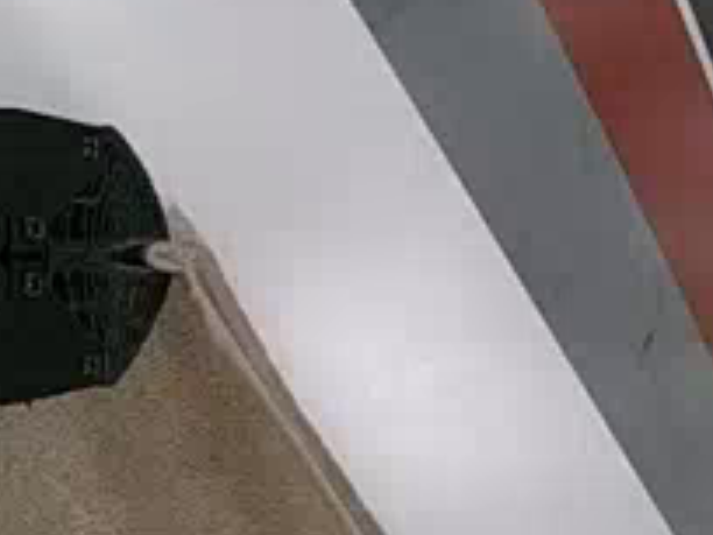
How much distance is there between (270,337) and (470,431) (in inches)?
5.72

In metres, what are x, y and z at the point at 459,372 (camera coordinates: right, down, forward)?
(0.060, 0.061, 0.438)

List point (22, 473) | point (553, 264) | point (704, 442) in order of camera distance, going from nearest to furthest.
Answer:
1. point (22, 473)
2. point (553, 264)
3. point (704, 442)

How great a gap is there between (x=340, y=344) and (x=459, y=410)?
3.67 inches

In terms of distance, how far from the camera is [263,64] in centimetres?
36.9

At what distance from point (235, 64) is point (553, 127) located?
1.743 m

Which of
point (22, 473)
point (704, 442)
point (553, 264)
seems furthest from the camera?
point (704, 442)

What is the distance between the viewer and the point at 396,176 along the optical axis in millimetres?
416

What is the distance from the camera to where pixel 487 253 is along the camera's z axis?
1.496ft

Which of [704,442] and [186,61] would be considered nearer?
[186,61]

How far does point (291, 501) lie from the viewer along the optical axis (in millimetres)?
357

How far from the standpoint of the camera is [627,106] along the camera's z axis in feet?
7.457

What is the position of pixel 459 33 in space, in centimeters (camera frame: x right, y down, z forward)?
(24.1, -54.6, 173.8)

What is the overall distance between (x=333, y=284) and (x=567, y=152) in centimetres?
175.5

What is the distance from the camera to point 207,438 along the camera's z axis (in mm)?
337

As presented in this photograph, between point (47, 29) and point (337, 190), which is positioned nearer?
point (47, 29)

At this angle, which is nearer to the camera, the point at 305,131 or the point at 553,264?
the point at 305,131

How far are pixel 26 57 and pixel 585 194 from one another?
191.6 cm

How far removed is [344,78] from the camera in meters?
0.397

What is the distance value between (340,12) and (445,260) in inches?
5.83

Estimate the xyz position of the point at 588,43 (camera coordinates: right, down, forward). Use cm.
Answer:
(68.0, -65.5, 215.2)

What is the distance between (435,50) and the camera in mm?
1673

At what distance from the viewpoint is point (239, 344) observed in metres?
0.349
